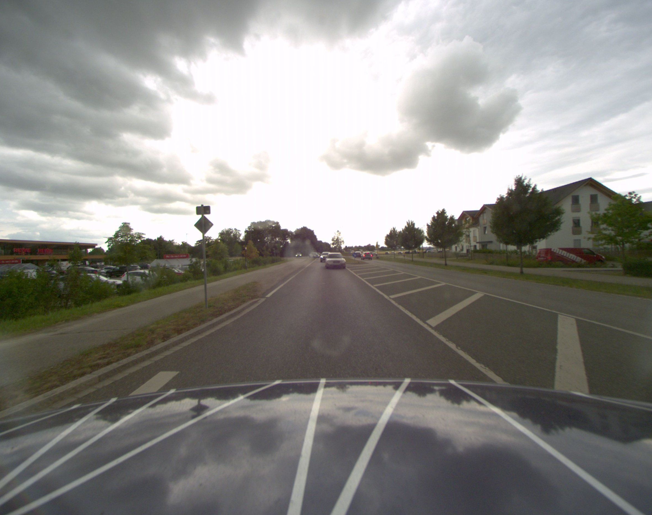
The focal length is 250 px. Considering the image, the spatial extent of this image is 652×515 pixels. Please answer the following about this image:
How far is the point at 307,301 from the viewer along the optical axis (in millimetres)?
8397

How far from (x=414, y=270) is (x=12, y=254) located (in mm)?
88237

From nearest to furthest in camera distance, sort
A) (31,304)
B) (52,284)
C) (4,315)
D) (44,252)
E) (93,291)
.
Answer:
(4,315) < (31,304) < (52,284) < (93,291) < (44,252)

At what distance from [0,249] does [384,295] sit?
90.1 meters

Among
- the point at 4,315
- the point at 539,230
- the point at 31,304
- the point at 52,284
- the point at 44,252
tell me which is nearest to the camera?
the point at 4,315

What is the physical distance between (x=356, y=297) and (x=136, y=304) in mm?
8398

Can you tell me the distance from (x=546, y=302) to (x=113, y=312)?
13.8m

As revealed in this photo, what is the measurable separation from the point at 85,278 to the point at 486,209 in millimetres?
52576

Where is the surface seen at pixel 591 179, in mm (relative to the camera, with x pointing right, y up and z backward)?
(33231, 9721, -31503)

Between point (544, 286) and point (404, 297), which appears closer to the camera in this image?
point (404, 297)

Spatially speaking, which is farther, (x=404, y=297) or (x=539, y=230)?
(x=539, y=230)

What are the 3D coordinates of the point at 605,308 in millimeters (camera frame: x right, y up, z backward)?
(7549, -1377, -6866)

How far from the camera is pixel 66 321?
7.21 meters

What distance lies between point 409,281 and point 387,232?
142 ft

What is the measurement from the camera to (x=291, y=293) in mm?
9936

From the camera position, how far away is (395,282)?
12.8 m

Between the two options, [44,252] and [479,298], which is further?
[44,252]

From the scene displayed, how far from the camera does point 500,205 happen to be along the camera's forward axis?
17.8 metres

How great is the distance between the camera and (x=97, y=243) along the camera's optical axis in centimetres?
7878

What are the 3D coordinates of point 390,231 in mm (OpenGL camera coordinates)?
(13787, 5523, -53610)

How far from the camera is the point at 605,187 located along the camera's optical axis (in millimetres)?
31481

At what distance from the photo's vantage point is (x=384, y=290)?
10444 mm

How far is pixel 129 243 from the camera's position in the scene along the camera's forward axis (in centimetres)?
1538
